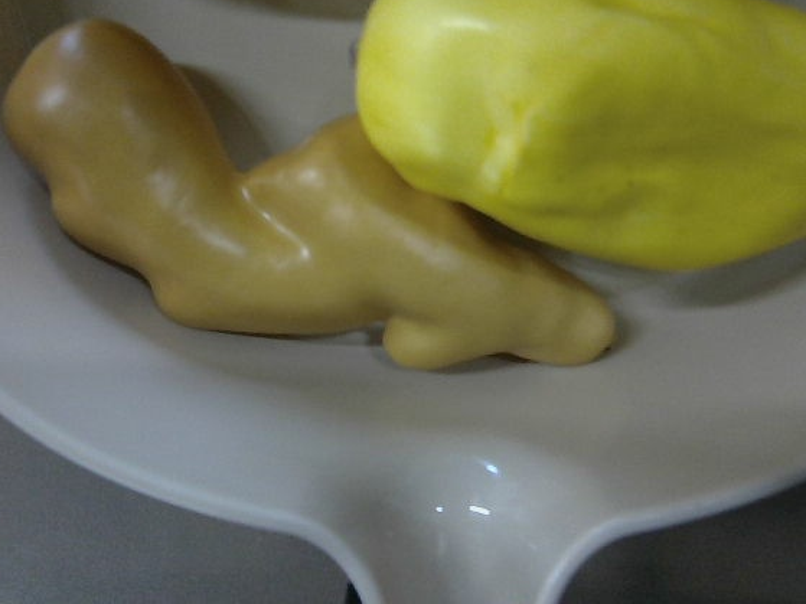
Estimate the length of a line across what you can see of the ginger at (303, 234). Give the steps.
Real span: about 12.9 cm
Opposite edges: (5, 116), (601, 353)
Span in pixels = sqrt((601 - 5)^2 + (353 - 116)^2) = 641 px
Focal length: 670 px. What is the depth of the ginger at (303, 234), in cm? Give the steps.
Distance = focal length * real span / span in pixels = 670 * 12.9 / 641 = 13.5 cm
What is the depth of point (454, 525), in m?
0.112
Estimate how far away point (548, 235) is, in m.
0.119
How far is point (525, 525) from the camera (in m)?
0.109
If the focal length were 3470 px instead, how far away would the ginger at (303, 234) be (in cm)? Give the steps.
Distance = focal length * real span / span in pixels = 3470 * 12.9 / 641 = 69.8 cm
